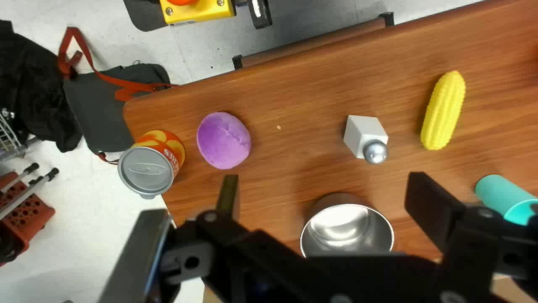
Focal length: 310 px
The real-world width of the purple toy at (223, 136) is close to 58 mm.
